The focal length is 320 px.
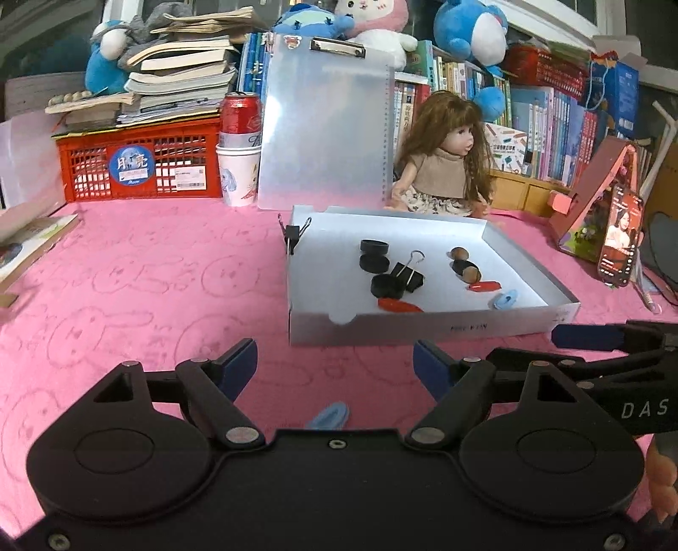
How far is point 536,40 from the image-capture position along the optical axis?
486 mm

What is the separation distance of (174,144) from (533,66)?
777 mm

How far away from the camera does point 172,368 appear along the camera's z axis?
19.8cm

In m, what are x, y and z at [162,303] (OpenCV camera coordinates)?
(-0.160, 0.033, 0.258)

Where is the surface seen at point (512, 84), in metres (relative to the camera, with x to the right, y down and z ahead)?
(0.429, -0.448, 0.596)

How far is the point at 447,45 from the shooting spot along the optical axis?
0.502 meters

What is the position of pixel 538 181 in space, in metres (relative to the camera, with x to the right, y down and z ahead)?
(0.454, -0.195, 0.593)

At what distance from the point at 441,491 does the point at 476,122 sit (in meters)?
0.540

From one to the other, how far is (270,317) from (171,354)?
89mm

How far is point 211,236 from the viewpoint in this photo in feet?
1.266

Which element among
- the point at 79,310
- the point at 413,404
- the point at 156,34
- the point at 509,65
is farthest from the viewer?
the point at 509,65

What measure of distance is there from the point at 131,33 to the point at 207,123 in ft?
1.019

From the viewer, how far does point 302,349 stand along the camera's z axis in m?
0.233

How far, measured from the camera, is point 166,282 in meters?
0.287

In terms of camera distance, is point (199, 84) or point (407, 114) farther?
point (407, 114)

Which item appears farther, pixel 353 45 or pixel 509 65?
pixel 509 65

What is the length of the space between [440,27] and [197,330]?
2.296 feet

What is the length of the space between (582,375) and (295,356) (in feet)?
0.614

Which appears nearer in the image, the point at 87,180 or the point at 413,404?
the point at 413,404

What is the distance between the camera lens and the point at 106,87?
1.356ft

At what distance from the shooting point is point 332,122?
486 mm

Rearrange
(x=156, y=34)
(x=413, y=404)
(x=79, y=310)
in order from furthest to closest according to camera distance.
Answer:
1. (x=156, y=34)
2. (x=79, y=310)
3. (x=413, y=404)

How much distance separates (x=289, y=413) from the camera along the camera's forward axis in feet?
0.600
